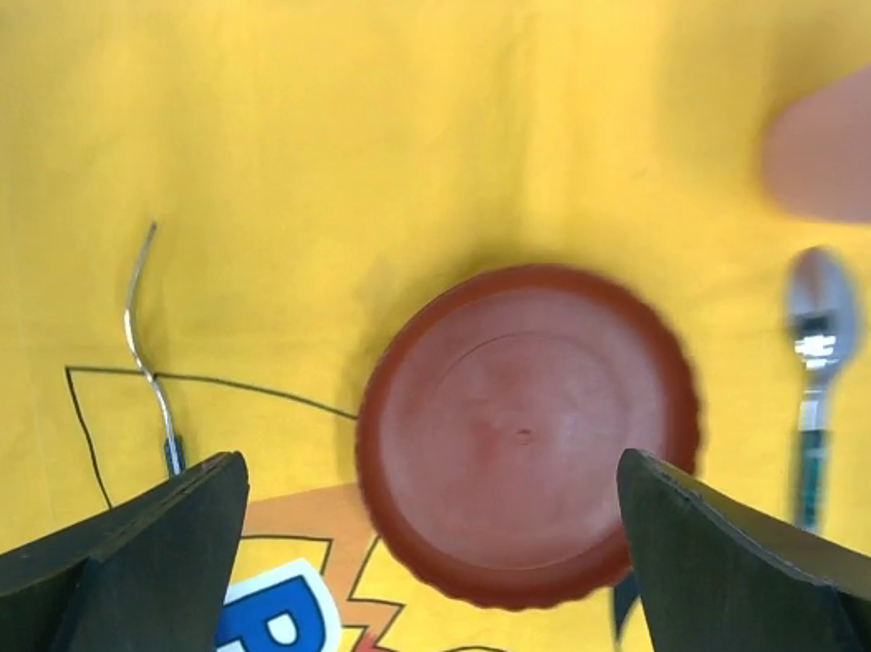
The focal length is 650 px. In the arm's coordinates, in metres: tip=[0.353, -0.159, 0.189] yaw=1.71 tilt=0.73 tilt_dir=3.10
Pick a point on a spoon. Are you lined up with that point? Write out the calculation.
Spoon: pixel (823, 303)
Where the gripper would land if it went straight down: (380, 371)
Offset right in the image ≈ 0.238 m
Offset up in the image ≈ 0.028 m
Image right, in the arm's axes = (cos(yaw), sin(yaw)) = (cos(1.71), sin(1.71)) = (-0.139, 0.990)
Image up, in the arm's axes = (-sin(yaw), cos(yaw)) = (-0.990, -0.139)
Move = offset right × image right + offset up × image up = 0.238 × (-0.139, 0.990) + 0.028 × (-0.990, -0.139) = (-0.061, 0.232) m
Target = tip + move = (0.353, -0.159) + (-0.061, 0.232) = (0.292, 0.073) m
Length of the move = √((-0.061)² + 0.232²) = 0.240 m
Lined up (within 0.02 m)? 0.240 ≥ 0.02, so no
